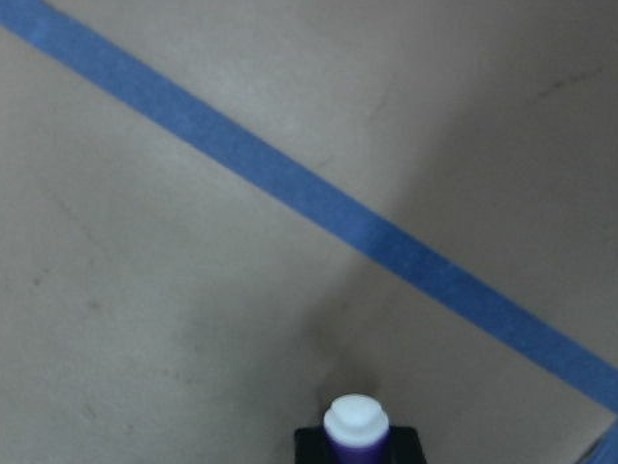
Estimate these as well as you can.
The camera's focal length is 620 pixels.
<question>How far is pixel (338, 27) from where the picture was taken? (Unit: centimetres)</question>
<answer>13.1</answer>
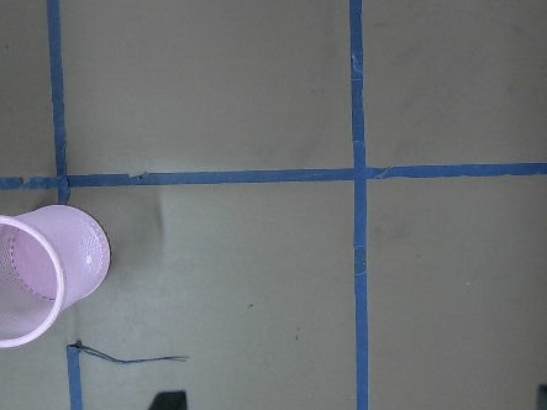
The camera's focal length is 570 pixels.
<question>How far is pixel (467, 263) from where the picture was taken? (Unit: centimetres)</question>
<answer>47.7</answer>
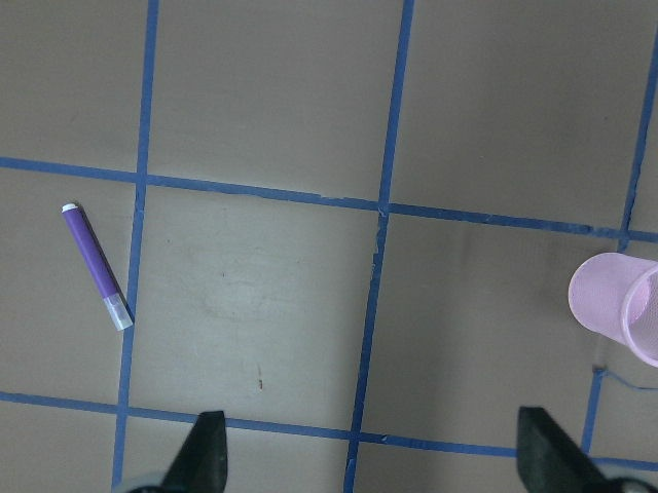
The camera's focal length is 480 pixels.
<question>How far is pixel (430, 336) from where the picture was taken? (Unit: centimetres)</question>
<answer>48.6</answer>
